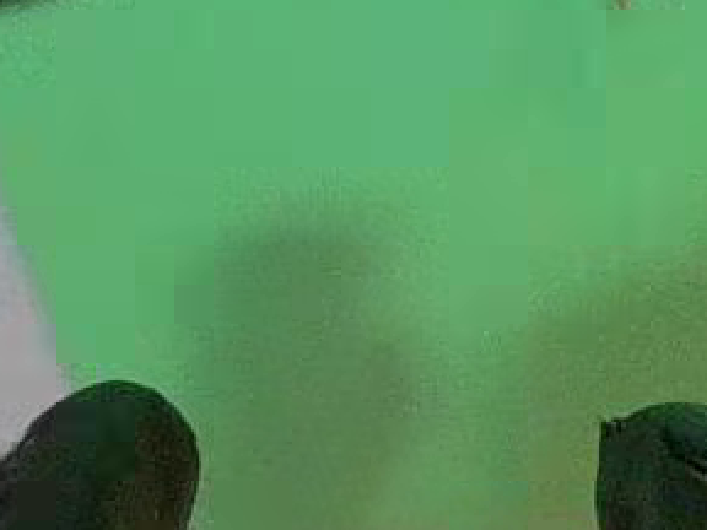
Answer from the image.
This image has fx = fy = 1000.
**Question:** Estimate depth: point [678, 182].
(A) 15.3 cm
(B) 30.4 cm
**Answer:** B

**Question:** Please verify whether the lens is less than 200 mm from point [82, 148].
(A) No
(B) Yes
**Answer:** A

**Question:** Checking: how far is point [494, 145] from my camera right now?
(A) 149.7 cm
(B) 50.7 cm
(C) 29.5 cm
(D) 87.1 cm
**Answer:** C

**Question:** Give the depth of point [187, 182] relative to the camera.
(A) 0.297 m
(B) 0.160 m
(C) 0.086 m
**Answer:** A

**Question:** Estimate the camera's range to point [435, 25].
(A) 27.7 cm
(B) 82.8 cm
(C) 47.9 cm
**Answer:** A

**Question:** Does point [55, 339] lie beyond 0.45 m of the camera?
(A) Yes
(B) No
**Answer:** B

